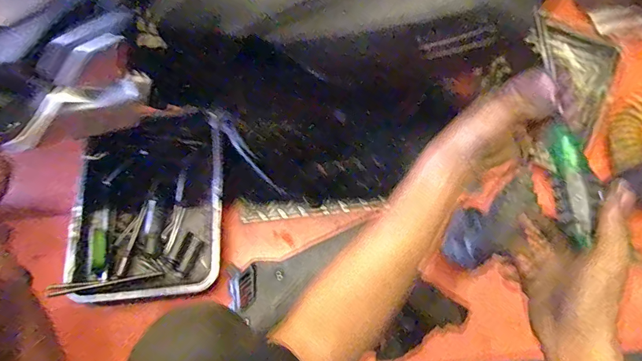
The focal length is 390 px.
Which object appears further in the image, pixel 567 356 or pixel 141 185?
pixel 141 185

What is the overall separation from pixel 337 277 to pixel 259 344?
0.339ft

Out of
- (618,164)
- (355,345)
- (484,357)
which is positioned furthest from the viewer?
(618,164)

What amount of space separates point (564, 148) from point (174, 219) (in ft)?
2.222

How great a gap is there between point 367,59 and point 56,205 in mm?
686

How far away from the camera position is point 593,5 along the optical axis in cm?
86.3

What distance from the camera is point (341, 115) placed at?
783mm

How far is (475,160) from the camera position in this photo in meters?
0.398

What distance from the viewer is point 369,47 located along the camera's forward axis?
72.5 centimetres

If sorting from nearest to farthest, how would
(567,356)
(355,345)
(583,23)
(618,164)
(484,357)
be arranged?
1. (567,356)
2. (355,345)
3. (484,357)
4. (618,164)
5. (583,23)

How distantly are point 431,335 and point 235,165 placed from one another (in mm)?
493

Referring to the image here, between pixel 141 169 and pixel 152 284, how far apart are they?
23.9 centimetres

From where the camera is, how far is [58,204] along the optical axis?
0.787 m

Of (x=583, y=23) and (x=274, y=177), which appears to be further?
(x=583, y=23)

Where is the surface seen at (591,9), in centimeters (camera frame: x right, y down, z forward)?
(60.6, -38.3, 87.0)

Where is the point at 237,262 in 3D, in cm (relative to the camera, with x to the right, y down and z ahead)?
(-16.5, 16.3, 76.8)

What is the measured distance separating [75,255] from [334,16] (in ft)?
2.127

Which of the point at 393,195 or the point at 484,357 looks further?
the point at 484,357

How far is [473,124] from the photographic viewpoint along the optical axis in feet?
1.295

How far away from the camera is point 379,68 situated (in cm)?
74.3

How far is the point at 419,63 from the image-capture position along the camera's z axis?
0.727 meters

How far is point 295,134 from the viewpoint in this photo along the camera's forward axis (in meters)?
0.792

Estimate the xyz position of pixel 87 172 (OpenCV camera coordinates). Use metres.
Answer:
(-0.470, -0.017, 0.780)
